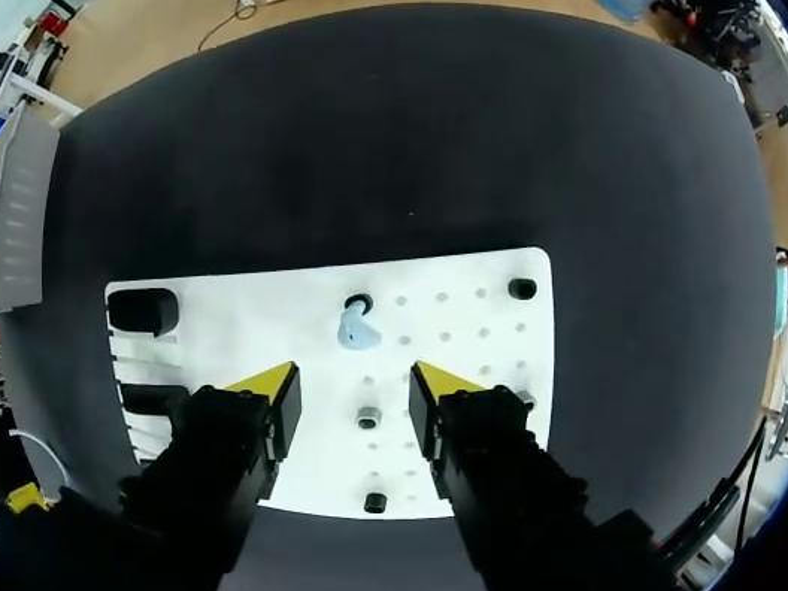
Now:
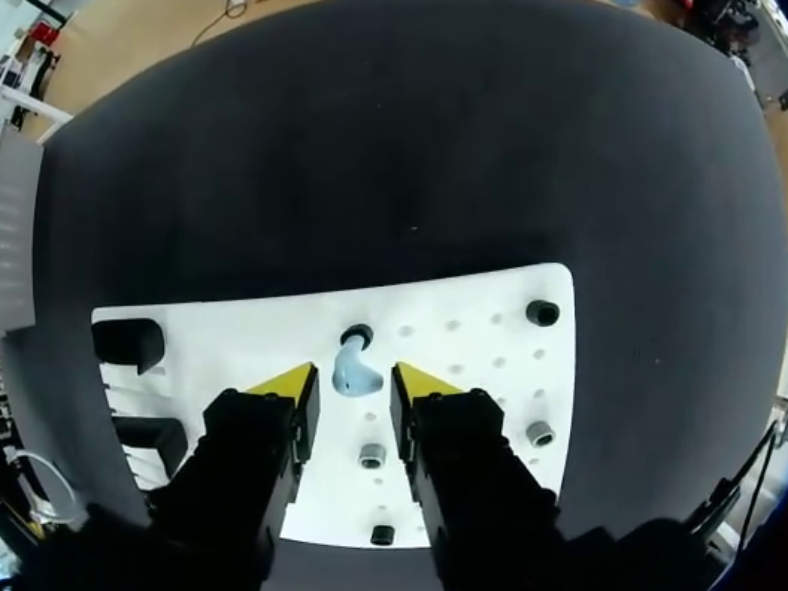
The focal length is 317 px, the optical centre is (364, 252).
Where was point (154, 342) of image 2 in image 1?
[170, 308]
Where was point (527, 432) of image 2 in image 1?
hidden
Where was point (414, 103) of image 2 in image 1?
[414, 107]
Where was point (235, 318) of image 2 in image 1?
[248, 288]
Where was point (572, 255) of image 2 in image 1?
[551, 242]
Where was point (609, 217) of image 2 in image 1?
[586, 210]
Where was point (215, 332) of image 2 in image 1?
[228, 301]
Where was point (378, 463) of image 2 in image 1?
[374, 423]
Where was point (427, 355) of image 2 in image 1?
[420, 323]
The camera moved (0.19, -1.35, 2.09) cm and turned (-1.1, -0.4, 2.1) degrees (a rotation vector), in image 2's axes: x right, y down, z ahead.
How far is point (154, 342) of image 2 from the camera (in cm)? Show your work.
In image 1: (170, 308)
Lens distortion: too large to triangulate
Depth ~ 13.5 cm
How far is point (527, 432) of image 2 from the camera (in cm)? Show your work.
In image 1: hidden, so can't triangulate
Depth ~ 11.8 cm
